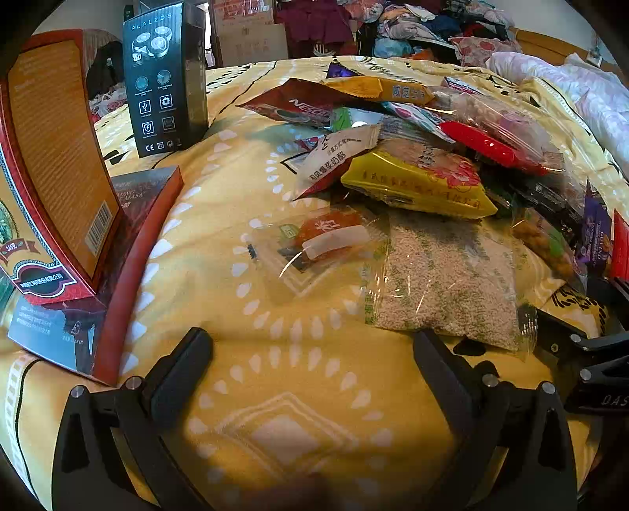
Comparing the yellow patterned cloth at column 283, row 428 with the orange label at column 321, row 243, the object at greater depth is the orange label.
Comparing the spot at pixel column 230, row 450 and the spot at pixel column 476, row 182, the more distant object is the spot at pixel column 476, row 182.
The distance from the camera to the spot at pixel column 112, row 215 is 12.0 cm.
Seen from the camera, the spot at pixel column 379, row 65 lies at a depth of 70.1 cm.
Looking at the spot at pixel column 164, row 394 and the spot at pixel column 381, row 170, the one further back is the spot at pixel column 381, row 170.
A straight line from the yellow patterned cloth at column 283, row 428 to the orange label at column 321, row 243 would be 9.1 cm long.
